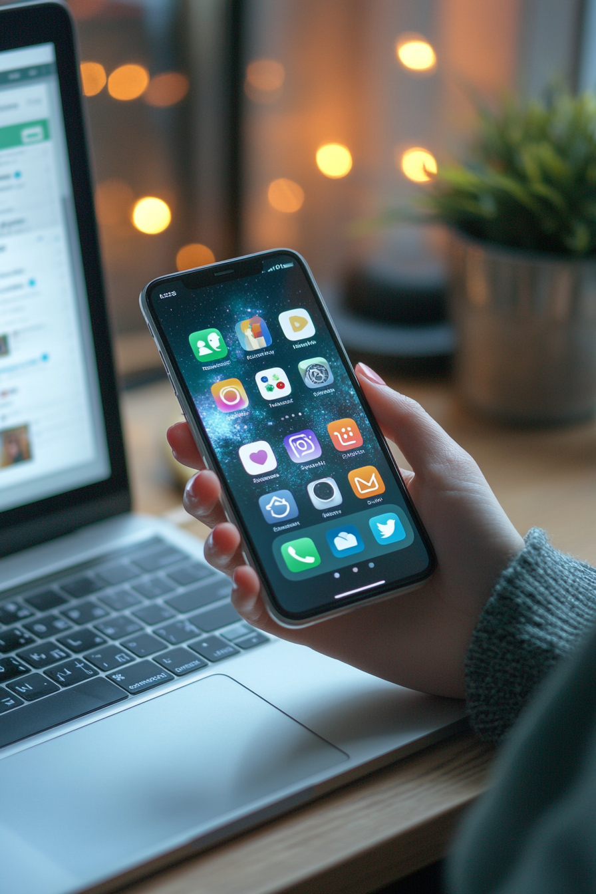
From the viewpoint of this photo, the smartphone is 521 mm away.
The direct distance between point [444, 519] and point [42, 563] works out to 194 mm.
In camera coordinates, point [444, 519] has a depth of 515 mm.
Checking the keyboard key at [140, 677] against point [26, 430], the one with less depth is the keyboard key at [140, 677].
